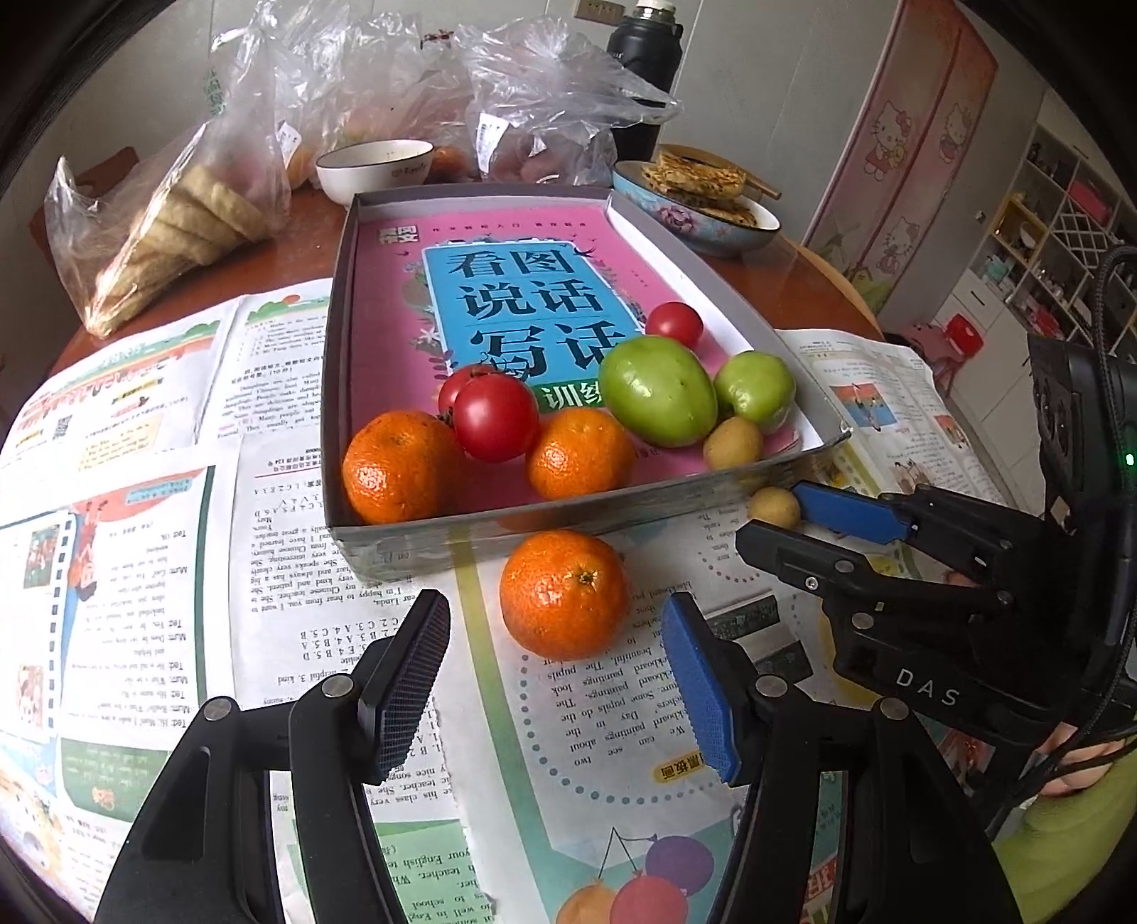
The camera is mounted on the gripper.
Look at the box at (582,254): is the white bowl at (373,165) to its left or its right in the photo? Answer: left
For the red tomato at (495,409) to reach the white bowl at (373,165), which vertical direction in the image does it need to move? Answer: up
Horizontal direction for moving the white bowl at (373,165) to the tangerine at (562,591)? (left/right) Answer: right
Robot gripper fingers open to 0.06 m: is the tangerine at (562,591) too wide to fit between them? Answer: no
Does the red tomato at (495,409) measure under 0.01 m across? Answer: no
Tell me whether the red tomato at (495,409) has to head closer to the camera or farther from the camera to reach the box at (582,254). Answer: farther
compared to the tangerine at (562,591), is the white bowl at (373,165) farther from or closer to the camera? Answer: farther
